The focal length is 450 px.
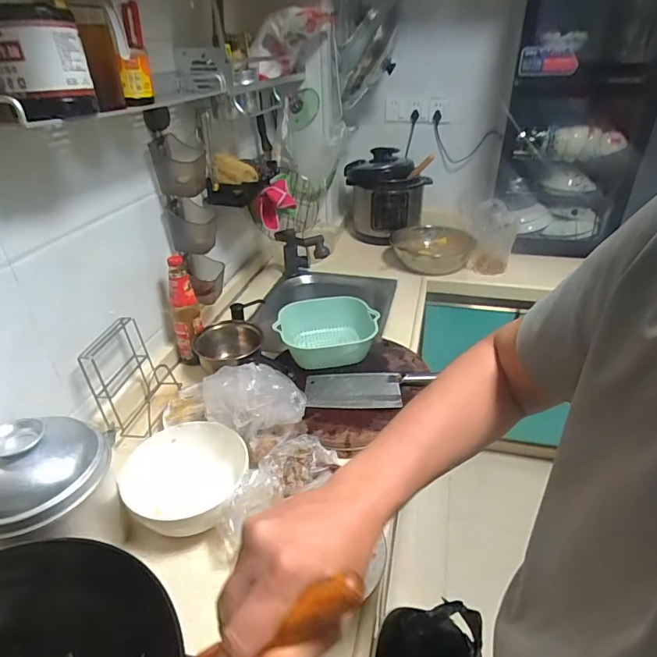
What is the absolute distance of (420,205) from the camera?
1914mm

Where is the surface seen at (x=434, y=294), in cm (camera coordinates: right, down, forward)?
(36.3, -11.7, 154.8)

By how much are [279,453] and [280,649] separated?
1.787 ft

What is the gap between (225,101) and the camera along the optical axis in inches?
42.78

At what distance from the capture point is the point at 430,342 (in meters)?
1.561

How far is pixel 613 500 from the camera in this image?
0.891 feet

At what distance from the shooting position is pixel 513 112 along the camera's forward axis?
150.3 cm

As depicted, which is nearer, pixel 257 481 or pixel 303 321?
pixel 257 481

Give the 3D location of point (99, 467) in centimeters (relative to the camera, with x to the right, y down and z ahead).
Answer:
(-32.2, 19.6, 63.5)

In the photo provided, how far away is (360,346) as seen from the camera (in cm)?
100.9

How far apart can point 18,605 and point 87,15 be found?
868 mm

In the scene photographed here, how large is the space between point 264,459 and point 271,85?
3.524ft

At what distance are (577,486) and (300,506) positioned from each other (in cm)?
19.0

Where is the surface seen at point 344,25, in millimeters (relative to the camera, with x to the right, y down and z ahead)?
(53, -1013, 1506)

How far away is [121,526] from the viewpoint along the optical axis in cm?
70.0

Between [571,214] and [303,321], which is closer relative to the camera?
[303,321]

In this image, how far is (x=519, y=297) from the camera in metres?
1.586

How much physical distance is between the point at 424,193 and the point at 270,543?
71.99 inches

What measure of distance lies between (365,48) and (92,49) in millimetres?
1049

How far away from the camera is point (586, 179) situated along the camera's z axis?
1638 mm

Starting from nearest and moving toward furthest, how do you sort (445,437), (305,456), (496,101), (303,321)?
(445,437), (305,456), (303,321), (496,101)

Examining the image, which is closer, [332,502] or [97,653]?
[332,502]

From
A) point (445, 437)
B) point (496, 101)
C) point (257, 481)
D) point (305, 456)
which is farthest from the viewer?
point (496, 101)
